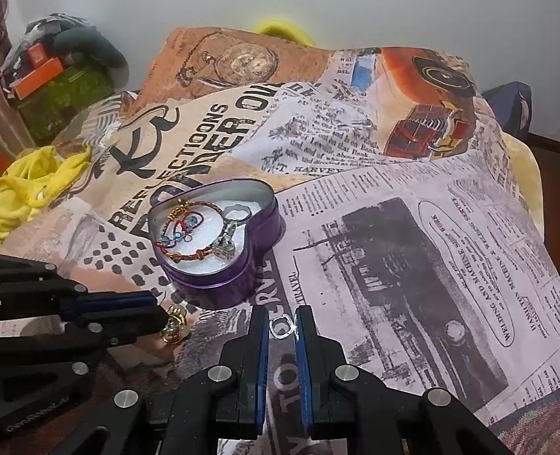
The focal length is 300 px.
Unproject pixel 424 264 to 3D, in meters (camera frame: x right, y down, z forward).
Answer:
(0.099, 0.024, 0.187)

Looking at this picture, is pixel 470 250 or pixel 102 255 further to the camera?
pixel 102 255

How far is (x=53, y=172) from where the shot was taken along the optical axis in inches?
22.06

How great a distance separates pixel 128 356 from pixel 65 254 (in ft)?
0.38

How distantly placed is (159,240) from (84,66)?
1.66m

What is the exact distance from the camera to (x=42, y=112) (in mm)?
1148

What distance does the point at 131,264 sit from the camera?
213 mm

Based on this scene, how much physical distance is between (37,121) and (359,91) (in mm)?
1685

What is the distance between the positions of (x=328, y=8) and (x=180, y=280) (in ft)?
4.43

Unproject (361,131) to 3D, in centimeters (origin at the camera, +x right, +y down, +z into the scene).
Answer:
(8.9, -10.7, 31.0)

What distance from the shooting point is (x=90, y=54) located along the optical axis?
3.858 ft

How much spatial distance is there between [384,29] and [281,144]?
1204mm

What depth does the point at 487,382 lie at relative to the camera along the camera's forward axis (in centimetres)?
12.3

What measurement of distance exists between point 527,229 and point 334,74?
0.52m

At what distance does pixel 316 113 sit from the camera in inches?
13.08

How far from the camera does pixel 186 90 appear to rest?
50.6 cm

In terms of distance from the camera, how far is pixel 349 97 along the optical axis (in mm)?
477

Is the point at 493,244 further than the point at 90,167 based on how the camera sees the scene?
No

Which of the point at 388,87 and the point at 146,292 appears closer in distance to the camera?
the point at 146,292

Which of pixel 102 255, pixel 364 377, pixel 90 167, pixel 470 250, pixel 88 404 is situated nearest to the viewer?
pixel 364 377

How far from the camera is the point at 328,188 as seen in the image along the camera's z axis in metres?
0.26

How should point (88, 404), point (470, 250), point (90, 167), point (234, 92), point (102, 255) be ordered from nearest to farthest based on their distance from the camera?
point (88, 404), point (470, 250), point (102, 255), point (90, 167), point (234, 92)

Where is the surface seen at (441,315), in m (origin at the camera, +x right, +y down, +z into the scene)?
(0.099, 0.053, 0.159)
